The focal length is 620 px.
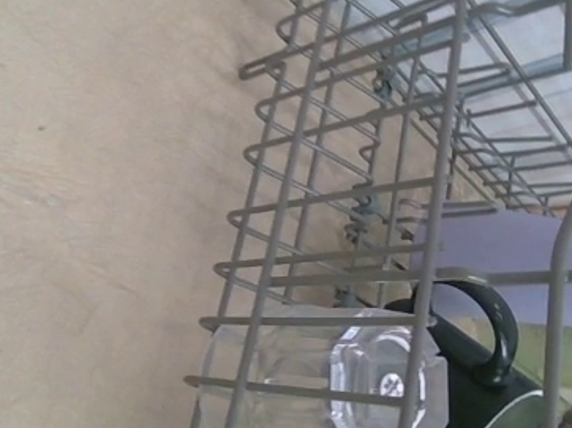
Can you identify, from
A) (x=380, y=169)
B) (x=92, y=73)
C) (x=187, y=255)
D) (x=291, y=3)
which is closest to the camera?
(x=92, y=73)

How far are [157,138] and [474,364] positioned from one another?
0.708ft

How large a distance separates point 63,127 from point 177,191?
75 millimetres

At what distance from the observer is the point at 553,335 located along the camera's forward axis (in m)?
0.194

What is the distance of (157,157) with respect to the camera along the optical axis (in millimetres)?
341

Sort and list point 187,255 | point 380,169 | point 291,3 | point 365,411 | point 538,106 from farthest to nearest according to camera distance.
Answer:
point 538,106 → point 380,169 → point 291,3 → point 187,255 → point 365,411

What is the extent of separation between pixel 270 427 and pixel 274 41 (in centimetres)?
27.2

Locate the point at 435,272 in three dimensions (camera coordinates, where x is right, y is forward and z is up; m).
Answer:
(0.053, 0.225, -0.021)

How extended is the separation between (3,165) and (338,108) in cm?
26.0

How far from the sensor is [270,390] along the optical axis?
0.826ft

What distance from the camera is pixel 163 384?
1.058 ft

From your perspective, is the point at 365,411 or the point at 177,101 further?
the point at 177,101

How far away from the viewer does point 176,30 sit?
365 millimetres

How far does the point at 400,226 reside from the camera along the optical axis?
463 mm

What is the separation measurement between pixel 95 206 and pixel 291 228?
139 mm

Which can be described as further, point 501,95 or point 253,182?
point 501,95

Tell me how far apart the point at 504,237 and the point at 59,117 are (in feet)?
0.932

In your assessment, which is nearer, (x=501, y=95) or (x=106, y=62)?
(x=106, y=62)

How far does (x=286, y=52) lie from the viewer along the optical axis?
0.378m

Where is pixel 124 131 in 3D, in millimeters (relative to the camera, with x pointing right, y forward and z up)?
(-87, 327, 44)

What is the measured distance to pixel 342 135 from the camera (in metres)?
0.461

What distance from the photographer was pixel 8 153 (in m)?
0.276

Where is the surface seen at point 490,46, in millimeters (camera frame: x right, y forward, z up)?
(175, 546, 144)
